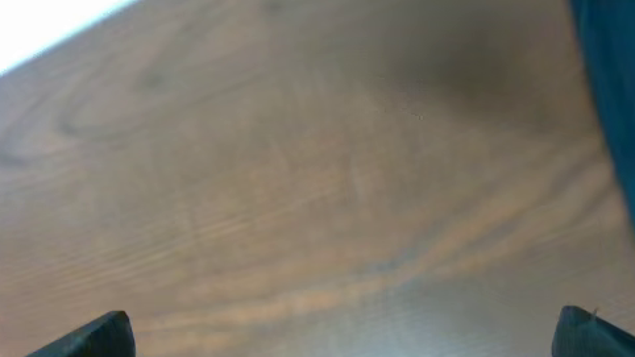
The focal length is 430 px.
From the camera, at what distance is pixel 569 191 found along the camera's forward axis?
0.858ft

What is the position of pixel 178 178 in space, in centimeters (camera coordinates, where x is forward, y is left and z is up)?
(37.6, 11.9, 0.0)

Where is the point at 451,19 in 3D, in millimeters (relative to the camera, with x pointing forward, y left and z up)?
(313, -99, 118)

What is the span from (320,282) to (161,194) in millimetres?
166

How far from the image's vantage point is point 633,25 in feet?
0.86

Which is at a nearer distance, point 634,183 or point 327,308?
point 634,183

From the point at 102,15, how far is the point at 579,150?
0.45 m

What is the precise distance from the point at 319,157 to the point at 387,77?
0.262 ft

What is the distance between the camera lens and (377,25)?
1.096ft

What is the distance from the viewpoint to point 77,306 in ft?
1.28

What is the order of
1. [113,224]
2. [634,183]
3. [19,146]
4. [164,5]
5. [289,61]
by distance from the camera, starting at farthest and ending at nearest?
[19,146], [164,5], [113,224], [289,61], [634,183]

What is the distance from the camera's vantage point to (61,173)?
42.9 centimetres

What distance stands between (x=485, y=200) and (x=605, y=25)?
13.7cm

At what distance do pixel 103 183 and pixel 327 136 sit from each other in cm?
22.3

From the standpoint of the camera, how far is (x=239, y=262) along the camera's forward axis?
13.33 inches

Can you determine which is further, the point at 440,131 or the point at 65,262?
the point at 65,262

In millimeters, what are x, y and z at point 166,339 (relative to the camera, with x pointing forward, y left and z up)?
(349, 122, -130)

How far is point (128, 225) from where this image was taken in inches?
15.20

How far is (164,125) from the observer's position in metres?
0.39

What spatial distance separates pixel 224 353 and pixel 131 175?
181mm

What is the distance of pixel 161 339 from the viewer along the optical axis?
1.153ft

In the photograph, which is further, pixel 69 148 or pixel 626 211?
pixel 69 148

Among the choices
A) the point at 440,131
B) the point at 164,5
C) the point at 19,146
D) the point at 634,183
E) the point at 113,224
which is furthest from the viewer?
the point at 19,146
